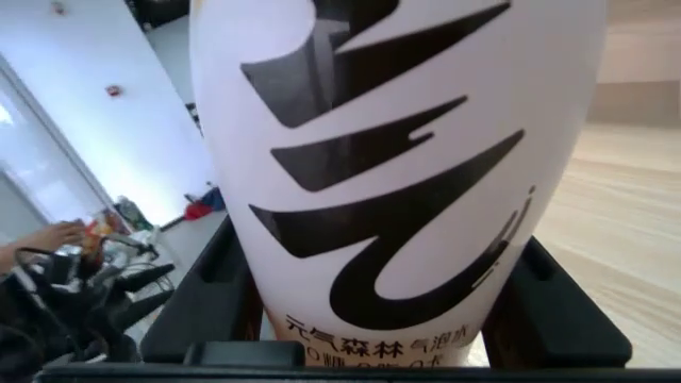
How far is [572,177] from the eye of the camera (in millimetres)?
386

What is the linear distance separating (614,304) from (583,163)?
21.1cm

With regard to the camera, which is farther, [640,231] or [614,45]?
[614,45]

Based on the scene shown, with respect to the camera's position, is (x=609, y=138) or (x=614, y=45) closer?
(x=609, y=138)

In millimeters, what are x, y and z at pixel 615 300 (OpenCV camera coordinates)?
(197, 78, 248)

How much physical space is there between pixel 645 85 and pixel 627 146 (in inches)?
7.27

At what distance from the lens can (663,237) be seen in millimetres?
276

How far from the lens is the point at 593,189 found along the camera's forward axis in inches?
13.99

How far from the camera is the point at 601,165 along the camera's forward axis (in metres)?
0.38

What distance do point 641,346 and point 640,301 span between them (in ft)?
0.12

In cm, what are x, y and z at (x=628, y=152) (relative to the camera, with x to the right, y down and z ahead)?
(31.9, -4.3, 38.4)

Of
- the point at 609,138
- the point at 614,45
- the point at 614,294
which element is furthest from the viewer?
the point at 614,45

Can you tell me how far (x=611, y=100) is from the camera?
0.50m

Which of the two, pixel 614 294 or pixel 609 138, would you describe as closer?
pixel 614 294

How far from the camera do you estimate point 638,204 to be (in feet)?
1.03

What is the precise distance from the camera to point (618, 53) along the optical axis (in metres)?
0.52

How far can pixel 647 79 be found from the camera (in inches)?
19.95

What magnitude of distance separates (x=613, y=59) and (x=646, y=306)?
46.1 centimetres

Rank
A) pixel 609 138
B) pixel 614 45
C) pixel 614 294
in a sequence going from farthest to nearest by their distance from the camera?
pixel 614 45 → pixel 609 138 → pixel 614 294

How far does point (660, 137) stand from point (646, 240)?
7.16 inches

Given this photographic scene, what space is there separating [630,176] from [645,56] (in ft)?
0.89

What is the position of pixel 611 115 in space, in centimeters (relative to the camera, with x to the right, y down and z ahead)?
(36.6, -10.3, 46.8)

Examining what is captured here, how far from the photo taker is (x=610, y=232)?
0.987ft
